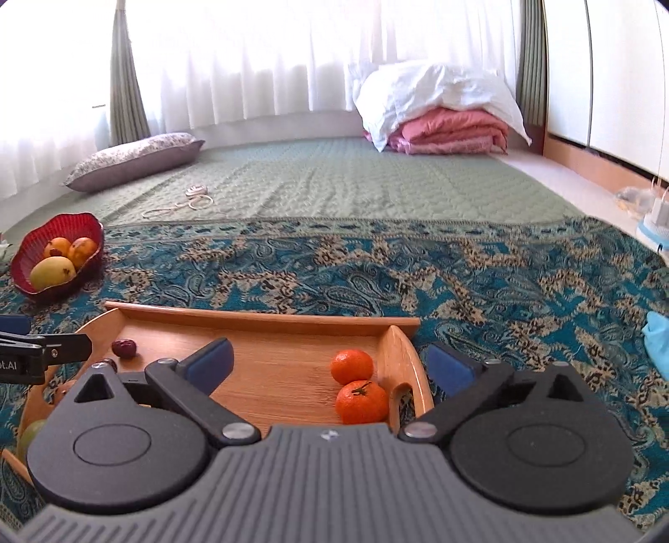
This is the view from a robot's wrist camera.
The nearer to the camera, of pixel (263, 528) and pixel (323, 122), is pixel (263, 528).
Pixel (271, 531) lies at roughly 3 cm from the camera.
Judging by eye, pixel (236, 129) is 152 cm from the camera.
Along the camera's viewing axis, pixel (211, 376) is 10 cm out.
The range from the camera to pixel (480, 26) is 113 cm.
From the lens, pixel (325, 180) is about 85 cm away.
distance from pixel (323, 122) to pixel (325, 180) is roughly 83 cm
